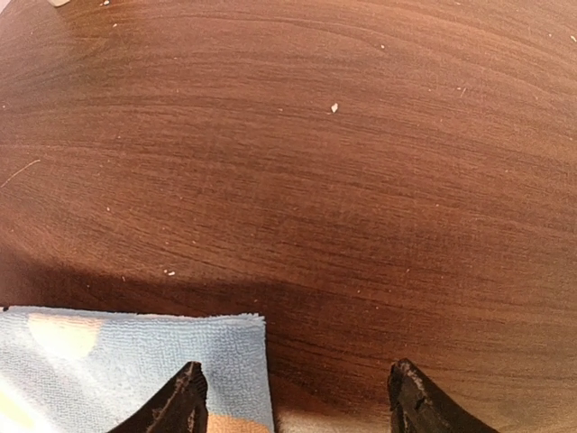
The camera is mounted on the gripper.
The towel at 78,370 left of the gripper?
yes
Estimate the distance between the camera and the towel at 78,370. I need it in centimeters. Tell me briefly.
About 11.3 centimetres from the camera.
